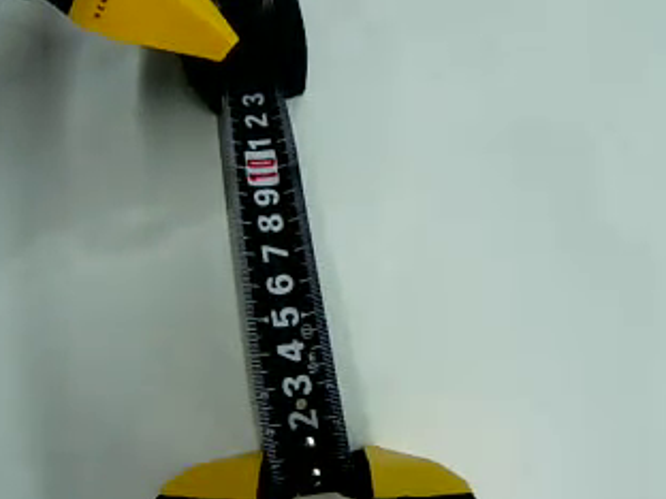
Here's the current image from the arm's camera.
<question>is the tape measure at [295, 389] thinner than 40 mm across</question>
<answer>yep</answer>
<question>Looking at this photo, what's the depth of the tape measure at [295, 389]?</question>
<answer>It's about 117 mm away.</answer>
